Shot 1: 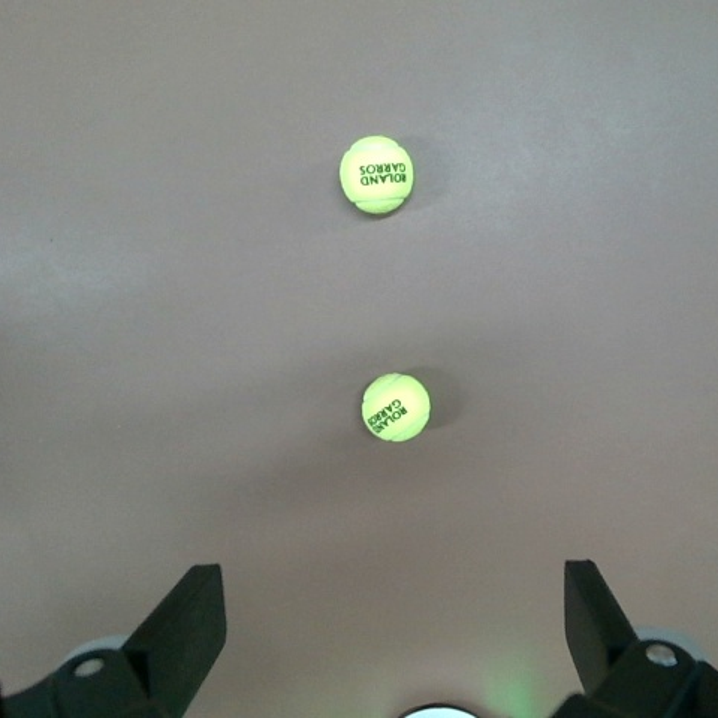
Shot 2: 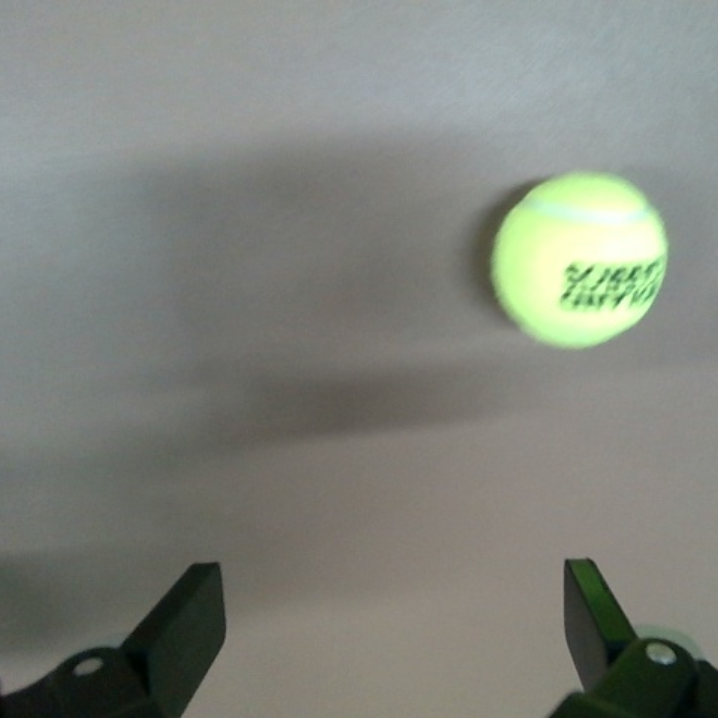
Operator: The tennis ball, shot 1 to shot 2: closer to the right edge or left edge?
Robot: right edge
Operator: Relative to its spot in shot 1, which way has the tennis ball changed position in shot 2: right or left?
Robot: right
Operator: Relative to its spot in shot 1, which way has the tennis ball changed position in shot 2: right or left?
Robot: right
